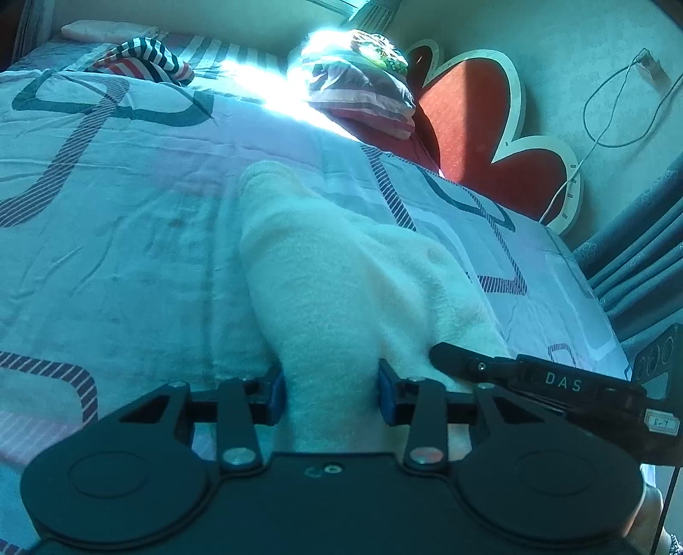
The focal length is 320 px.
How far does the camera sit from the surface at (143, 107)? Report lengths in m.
0.241
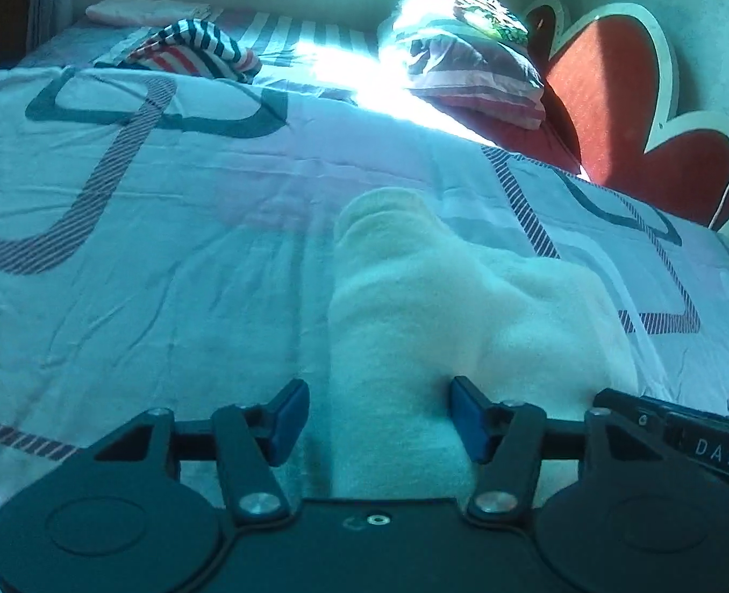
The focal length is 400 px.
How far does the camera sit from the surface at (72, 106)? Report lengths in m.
0.250
